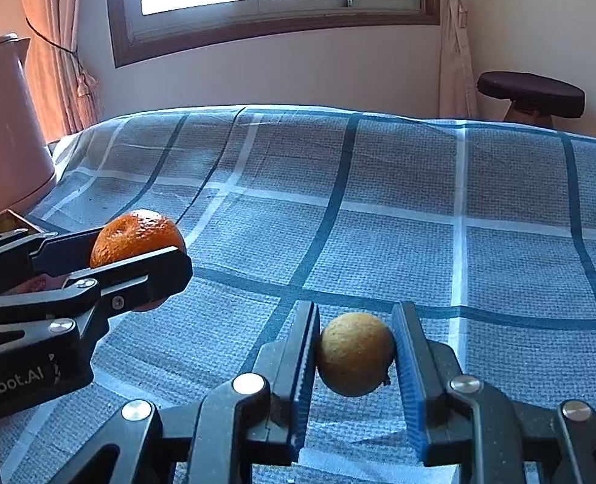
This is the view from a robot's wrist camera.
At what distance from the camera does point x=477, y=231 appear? about 26.7 cm
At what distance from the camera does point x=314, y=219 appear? about 30.4 cm
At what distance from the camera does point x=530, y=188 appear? about 26.9 cm
